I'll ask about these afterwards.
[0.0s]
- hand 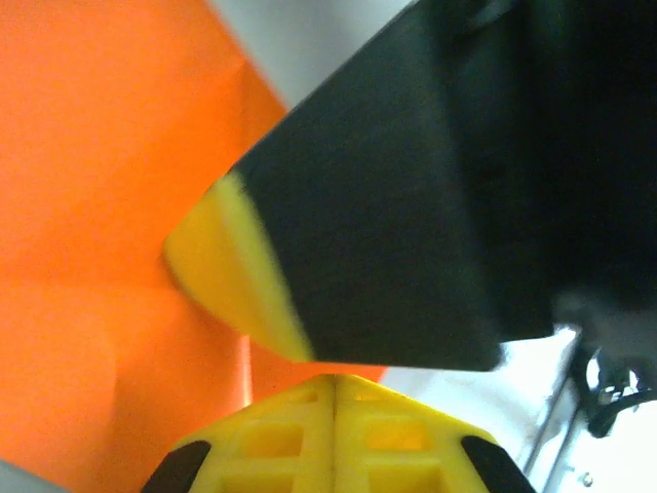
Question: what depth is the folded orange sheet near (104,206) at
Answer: Roughly 8.5cm

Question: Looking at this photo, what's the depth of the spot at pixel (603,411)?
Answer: Roughly 25.9cm

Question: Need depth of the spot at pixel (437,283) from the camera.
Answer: Roughly 6.1cm

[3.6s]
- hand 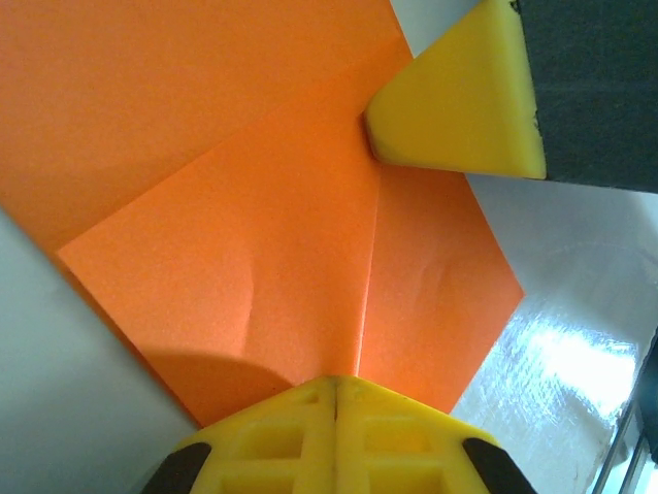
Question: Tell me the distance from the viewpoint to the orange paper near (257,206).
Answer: Roughly 8.3cm

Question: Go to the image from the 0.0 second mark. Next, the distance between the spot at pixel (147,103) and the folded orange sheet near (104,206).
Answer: Roughly 2.5cm

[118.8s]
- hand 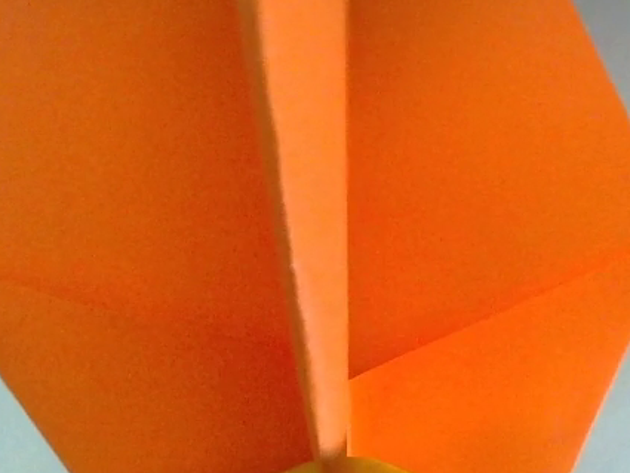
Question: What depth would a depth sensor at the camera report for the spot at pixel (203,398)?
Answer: Roughly 8.0cm

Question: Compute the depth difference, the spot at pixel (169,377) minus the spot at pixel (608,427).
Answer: Roughly -4.6cm

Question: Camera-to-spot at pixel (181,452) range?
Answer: Roughly 7.9cm

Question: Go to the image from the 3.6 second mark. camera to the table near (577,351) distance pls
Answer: Roughly 18.0cm

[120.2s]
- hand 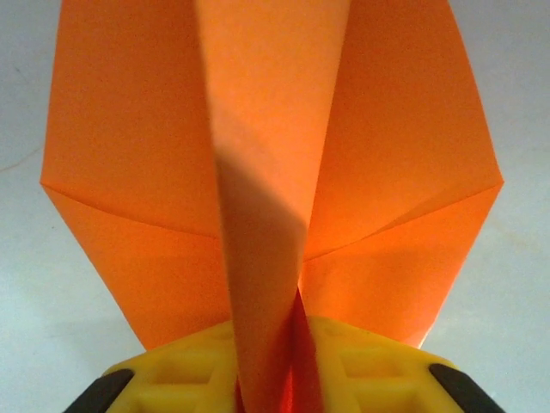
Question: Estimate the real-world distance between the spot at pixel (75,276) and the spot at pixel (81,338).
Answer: Roughly 1.9cm

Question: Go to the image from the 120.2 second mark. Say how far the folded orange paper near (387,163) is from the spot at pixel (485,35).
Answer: Roughly 3.8cm

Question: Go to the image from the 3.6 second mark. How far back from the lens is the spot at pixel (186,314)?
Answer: Roughly 7.5cm

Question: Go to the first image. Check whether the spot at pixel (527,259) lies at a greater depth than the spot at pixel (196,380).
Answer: No

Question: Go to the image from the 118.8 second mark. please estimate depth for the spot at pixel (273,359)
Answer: Roughly 8.4cm

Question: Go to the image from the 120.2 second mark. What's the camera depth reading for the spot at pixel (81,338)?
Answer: Roughly 10.0cm

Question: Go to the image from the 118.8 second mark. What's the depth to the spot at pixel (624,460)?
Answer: Roughly 12.5cm

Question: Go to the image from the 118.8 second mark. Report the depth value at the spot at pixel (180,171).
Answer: Roughly 8.5cm

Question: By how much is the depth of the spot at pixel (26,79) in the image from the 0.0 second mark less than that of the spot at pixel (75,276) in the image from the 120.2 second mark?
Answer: 2.1cm

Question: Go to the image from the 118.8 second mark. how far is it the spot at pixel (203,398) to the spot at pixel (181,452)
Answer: Roughly 0.8cm

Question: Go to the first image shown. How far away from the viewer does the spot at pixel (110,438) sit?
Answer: Roughly 8.6cm

